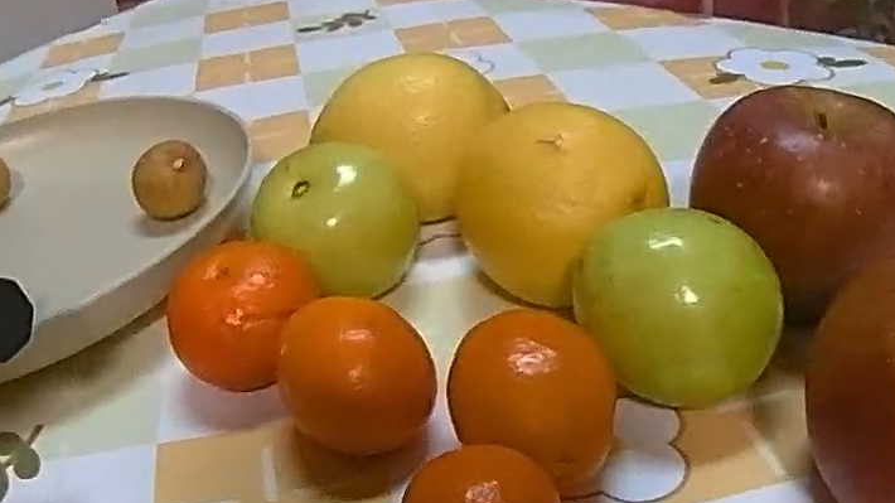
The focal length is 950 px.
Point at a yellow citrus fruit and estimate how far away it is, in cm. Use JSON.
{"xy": [555, 173], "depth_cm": 23.3}
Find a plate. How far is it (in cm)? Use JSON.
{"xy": [71, 235], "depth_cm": 32.4}
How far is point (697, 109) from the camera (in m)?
0.384
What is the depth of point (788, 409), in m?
0.219
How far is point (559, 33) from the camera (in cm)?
48.3
